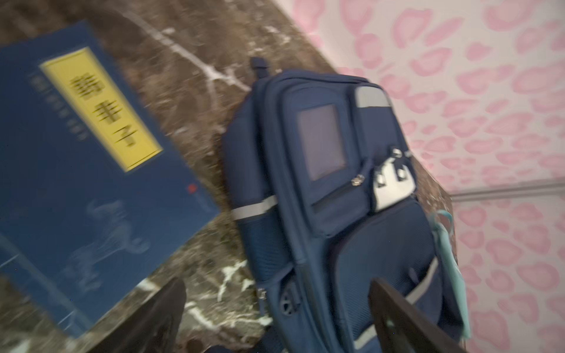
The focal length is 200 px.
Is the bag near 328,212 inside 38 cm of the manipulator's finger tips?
Yes
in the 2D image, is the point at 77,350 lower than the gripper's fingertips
Yes
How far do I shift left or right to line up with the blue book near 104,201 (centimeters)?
13.2 cm left
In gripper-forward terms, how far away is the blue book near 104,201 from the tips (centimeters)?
Around 7.1 cm
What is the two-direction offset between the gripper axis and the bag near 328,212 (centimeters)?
6.6 cm right, then 5.4 cm down
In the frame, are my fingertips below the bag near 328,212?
Yes
